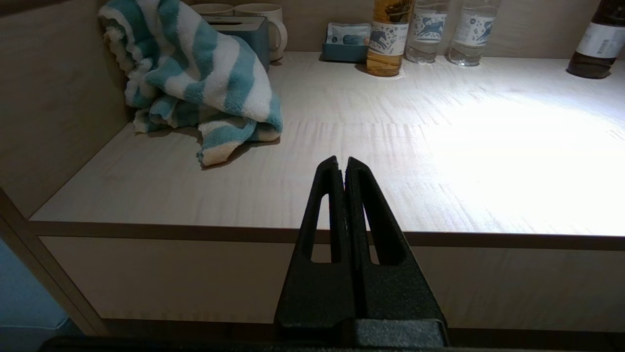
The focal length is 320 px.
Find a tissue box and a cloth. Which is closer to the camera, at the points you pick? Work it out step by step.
Tissue box: at (243, 31), depth ≈ 47.5 cm
Cloth: at (195, 82), depth ≈ 38.4 cm
Comparison: 38.4 < 47.5
Closer to the camera: cloth
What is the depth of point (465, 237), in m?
0.282
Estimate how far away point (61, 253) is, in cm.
30.0
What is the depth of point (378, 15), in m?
0.536
